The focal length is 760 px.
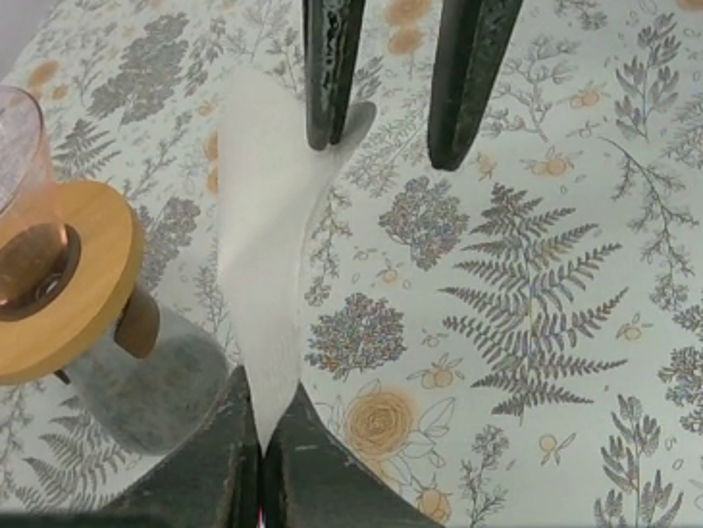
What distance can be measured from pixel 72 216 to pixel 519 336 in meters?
0.249

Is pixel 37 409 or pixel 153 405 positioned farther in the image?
pixel 37 409

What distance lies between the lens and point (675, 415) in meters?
0.374

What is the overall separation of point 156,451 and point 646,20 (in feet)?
1.402

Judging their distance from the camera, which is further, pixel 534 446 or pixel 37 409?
pixel 37 409

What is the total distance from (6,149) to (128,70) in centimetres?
39.7

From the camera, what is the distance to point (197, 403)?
462 mm

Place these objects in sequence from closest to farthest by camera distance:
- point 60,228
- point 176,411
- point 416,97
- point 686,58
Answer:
point 60,228, point 176,411, point 686,58, point 416,97

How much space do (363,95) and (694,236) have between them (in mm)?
262

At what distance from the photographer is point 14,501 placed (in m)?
0.469

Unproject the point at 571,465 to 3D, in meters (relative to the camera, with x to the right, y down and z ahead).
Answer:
(0.106, 0.098, 0.375)

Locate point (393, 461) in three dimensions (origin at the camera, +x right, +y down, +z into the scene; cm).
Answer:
(2.2, 10.6, 40.5)

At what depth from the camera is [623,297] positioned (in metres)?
0.417

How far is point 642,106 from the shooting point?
0.488 meters

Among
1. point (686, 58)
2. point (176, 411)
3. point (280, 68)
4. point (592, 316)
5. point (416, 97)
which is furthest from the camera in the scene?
point (280, 68)

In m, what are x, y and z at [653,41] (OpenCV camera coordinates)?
(0.195, -0.144, 0.515)

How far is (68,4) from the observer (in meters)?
0.853

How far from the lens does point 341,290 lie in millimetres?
482

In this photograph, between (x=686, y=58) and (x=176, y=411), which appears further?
(x=686, y=58)

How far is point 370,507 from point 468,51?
61 mm

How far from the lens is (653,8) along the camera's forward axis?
532 mm

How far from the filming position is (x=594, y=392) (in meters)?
0.392

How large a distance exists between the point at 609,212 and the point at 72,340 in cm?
30.5
